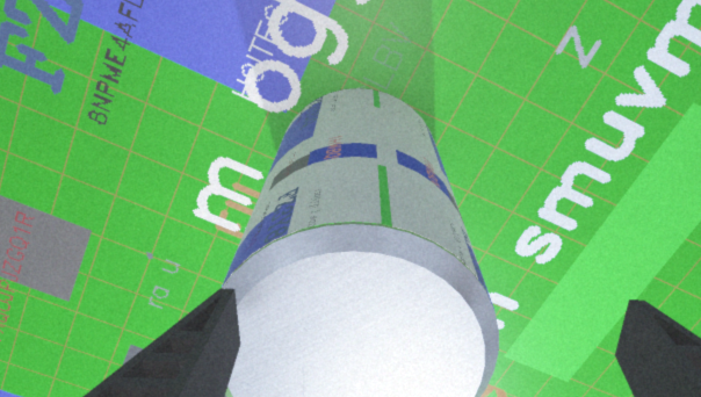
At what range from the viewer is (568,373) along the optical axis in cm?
27.9

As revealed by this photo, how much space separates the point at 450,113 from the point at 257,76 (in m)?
0.079

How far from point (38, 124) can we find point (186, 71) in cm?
6.7

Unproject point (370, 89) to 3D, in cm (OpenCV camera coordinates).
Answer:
(0.8, -4.2, 21.3)

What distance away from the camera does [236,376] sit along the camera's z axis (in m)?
0.124

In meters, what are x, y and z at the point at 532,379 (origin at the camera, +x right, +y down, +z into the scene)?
(0.094, 0.093, 0.281)

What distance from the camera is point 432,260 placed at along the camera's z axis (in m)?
0.112

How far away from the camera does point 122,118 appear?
22.6cm

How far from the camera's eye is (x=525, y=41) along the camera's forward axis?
0.209m

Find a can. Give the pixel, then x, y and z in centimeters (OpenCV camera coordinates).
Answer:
(359,287), at (0.2, 1.8, 11.3)

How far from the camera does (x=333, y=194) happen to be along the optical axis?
0.410ft

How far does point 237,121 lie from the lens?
0.739 feet

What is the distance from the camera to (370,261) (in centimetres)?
11.0
